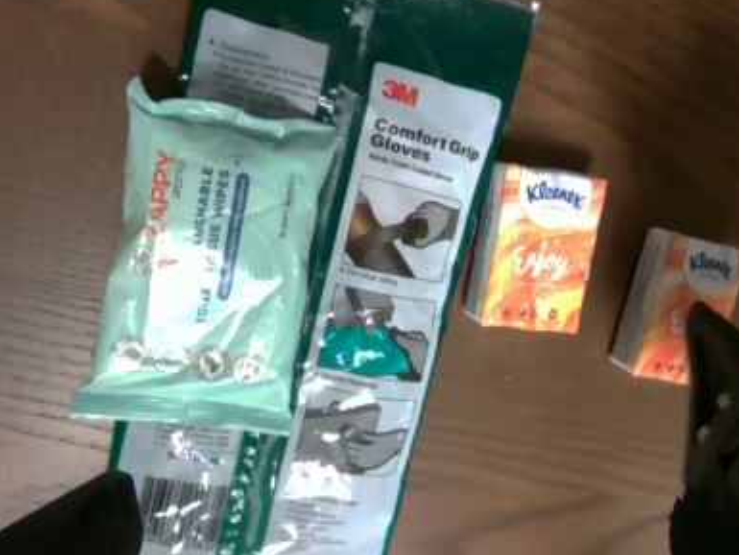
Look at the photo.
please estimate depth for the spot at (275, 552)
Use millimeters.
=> Approximately 288 millimeters
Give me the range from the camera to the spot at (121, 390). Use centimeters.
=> Approximately 24.6 centimeters
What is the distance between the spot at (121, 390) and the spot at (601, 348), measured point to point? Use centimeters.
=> Approximately 23.5 centimeters
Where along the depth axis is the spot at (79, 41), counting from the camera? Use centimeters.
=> Approximately 24.2 centimeters
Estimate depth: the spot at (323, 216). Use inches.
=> Approximately 10.3 inches
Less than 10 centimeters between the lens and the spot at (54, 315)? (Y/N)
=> N
